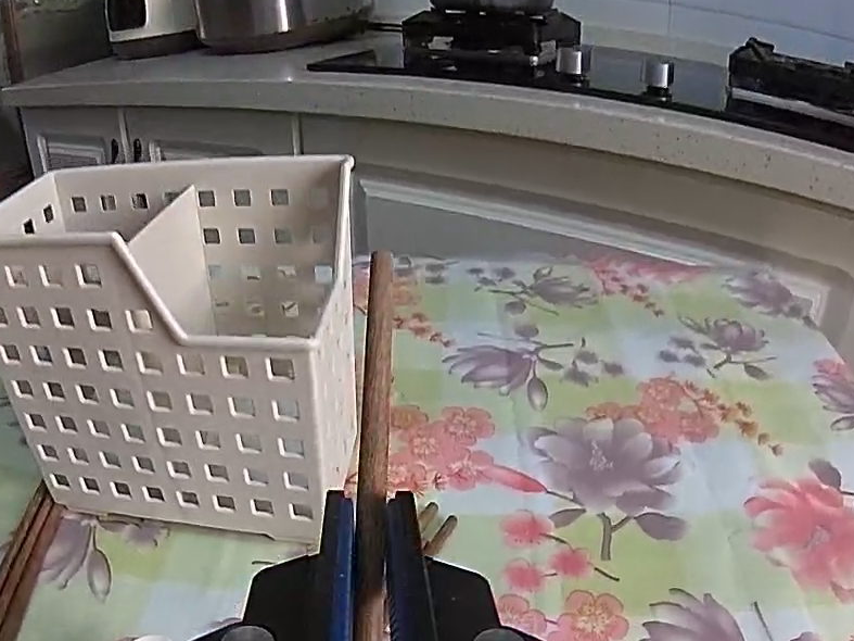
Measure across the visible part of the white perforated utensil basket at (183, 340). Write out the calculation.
Actual size ≈ 16.2 cm
Edge pixels: (149, 162), (158, 519)
Apparent size = √((158 − 149)² + (519 − 162)²) = 357 px
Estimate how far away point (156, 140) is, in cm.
100.8
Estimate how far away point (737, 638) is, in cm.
22.5
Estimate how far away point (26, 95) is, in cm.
114.7
